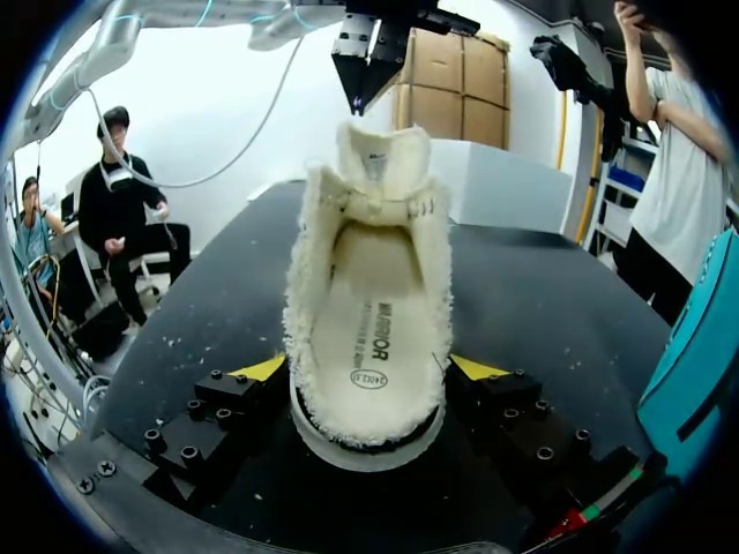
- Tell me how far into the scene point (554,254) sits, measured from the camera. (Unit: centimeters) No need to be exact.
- Estimated at 32 cm.
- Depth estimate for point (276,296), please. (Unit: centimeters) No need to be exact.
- Approximately 19 cm.
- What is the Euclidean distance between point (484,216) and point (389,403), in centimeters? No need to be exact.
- roughly 39 cm
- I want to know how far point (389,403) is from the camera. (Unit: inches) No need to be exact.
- Its depth is about 4 in.
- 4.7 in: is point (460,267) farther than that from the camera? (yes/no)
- yes
